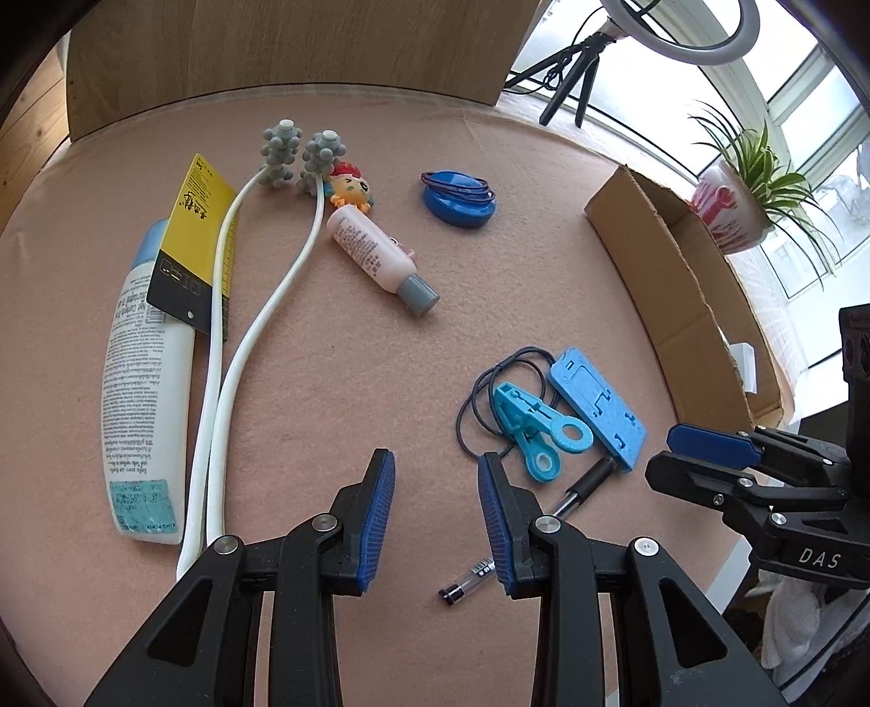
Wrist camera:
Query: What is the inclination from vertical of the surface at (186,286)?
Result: 29 degrees
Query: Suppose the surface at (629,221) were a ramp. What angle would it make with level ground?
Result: 86 degrees
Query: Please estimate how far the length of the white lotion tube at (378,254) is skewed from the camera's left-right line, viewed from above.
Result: 41 degrees
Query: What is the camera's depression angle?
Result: 59 degrees
